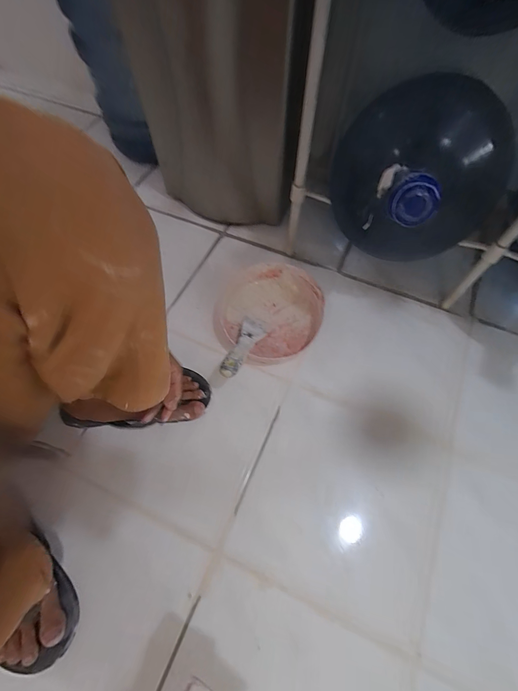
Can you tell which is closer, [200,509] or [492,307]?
[200,509]

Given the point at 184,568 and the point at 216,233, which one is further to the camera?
the point at 216,233

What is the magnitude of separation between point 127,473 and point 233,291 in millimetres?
404

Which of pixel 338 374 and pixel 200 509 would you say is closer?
pixel 200 509

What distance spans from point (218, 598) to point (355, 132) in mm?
824

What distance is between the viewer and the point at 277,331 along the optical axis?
2.109ft

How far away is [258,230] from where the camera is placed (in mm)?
760

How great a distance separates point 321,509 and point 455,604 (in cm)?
21.7

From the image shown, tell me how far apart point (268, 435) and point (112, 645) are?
0.355 meters

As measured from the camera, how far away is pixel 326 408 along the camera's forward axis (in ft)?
1.869

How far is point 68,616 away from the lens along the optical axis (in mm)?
422

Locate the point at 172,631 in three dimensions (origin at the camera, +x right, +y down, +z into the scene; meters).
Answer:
(-0.120, 0.394, 0.428)

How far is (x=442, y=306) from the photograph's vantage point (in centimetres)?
67.6

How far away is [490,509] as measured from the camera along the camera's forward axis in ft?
1.601

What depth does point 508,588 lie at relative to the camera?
0.445 m

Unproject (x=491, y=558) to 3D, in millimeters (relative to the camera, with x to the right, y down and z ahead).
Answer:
(348, 319, 464)

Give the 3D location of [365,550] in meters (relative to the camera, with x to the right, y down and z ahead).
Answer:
(0.162, 0.313, 0.472)

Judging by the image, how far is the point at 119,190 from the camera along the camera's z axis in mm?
191

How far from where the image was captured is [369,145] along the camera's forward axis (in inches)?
24.35

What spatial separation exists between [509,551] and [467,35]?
0.827 m

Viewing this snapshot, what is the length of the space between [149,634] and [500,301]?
901 mm
